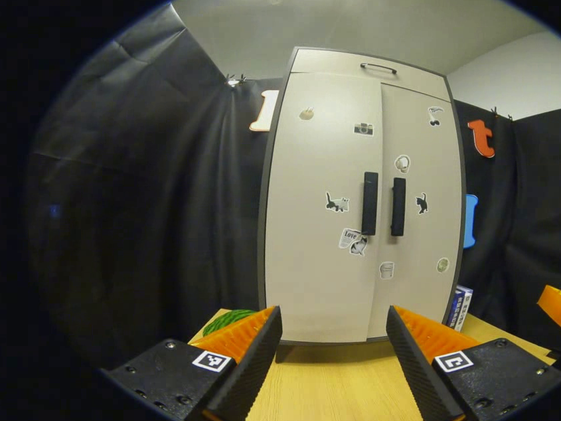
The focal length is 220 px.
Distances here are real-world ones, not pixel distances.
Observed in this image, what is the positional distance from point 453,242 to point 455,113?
1.323ft

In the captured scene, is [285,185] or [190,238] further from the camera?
[190,238]

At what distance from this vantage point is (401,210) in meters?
0.356

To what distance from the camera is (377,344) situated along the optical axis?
486mm

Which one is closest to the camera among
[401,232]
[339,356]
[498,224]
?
[401,232]

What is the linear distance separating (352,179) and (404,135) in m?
0.178

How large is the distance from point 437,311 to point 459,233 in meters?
0.232

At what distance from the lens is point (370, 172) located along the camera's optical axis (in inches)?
14.25

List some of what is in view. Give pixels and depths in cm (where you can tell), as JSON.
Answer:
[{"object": "wooden table", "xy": [336, 390]}, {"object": "shoe cabinet", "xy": [363, 200], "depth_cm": 36.8}]

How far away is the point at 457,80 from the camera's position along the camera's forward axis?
1.248 meters

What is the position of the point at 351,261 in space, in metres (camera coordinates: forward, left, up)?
(0.386, -0.136, -0.115)

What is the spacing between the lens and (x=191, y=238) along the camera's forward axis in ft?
2.783

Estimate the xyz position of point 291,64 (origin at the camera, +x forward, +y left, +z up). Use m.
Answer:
(0.424, 0.005, 0.420)

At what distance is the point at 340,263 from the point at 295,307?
0.468 ft

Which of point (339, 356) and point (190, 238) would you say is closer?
point (339, 356)

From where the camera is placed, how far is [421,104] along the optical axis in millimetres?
380

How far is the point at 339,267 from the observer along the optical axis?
389 millimetres

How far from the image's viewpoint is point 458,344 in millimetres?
58
